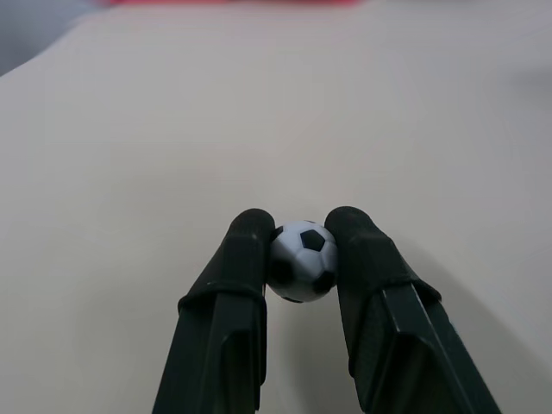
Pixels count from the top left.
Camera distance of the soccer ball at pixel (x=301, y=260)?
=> 8.0cm
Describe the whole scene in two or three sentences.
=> Two dark gripper fingers reach in from the bottom of the view and hold a small black and white soccer ball between their tips. Behind them is a plain, pale, out-of-focus surface. A blurry strip of red shows along the top edge.
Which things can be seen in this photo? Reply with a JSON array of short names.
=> ["soccer ball", "left gripper finger", "right gripper finger", "pale surface", "blurry red strip"]
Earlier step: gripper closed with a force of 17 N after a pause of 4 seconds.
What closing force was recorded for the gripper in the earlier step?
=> 17 N
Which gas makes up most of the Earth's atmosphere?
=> Nitrogen
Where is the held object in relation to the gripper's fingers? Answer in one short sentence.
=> It is between the tips of the two fingers.
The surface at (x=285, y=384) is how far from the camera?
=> 7.8cm
